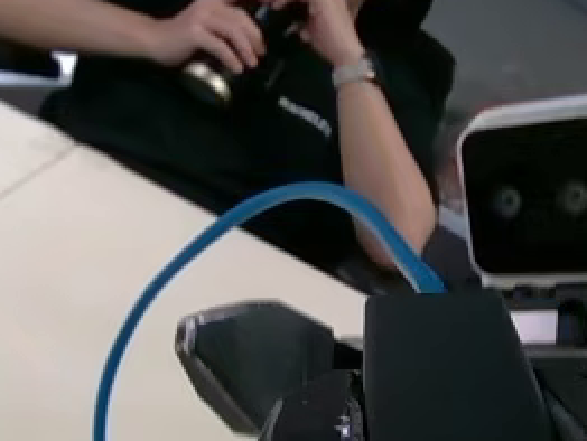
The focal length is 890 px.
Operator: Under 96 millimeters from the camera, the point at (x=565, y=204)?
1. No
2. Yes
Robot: 1
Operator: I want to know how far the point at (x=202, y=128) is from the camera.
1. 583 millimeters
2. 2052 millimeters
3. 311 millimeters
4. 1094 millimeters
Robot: 4
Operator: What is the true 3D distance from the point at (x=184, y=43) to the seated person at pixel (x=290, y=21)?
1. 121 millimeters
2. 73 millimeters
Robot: 1
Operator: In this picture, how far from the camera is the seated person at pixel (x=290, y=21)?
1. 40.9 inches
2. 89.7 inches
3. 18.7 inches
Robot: 1
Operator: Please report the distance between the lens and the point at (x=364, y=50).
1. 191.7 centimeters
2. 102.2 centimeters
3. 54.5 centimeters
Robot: 2
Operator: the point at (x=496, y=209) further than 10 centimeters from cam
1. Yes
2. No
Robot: 1
